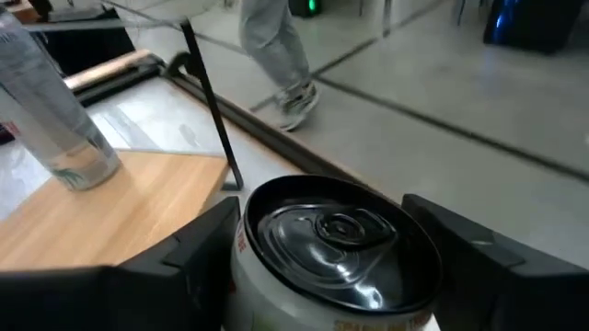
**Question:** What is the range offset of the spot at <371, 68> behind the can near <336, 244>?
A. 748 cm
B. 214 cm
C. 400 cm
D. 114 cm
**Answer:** B

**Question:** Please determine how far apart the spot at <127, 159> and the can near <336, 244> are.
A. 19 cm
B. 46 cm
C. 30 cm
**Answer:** C

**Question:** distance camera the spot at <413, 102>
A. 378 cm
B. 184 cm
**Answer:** B

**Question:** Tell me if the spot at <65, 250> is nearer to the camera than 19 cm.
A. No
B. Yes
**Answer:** A

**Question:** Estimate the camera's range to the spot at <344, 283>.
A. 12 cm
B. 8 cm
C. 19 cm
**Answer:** B

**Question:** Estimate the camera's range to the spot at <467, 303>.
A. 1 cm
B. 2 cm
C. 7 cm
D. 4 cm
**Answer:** C

